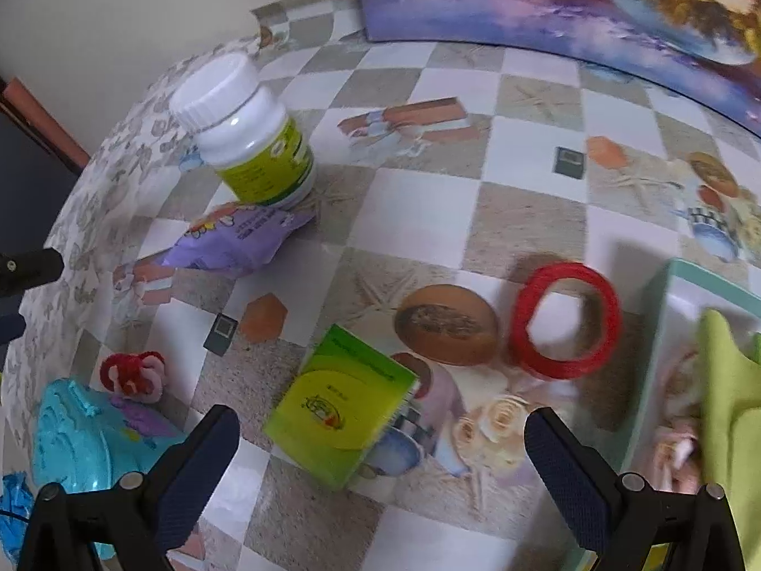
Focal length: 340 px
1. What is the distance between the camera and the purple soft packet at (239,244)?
16.9 cm
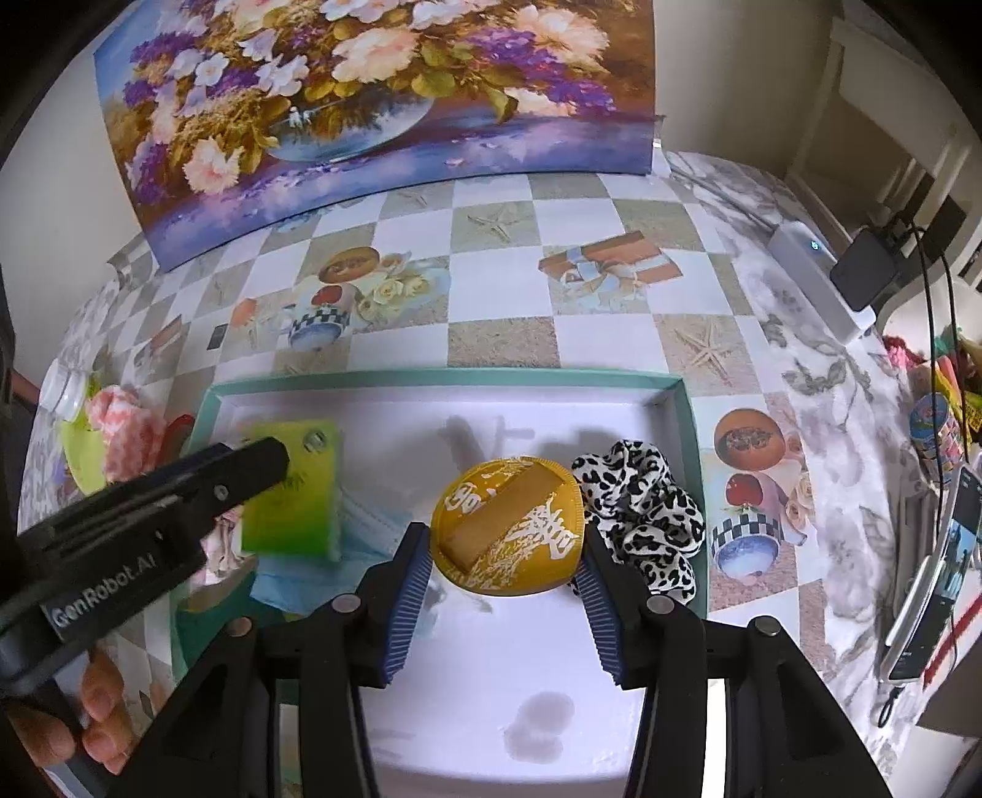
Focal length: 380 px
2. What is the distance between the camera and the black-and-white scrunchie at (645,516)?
15.5 cm
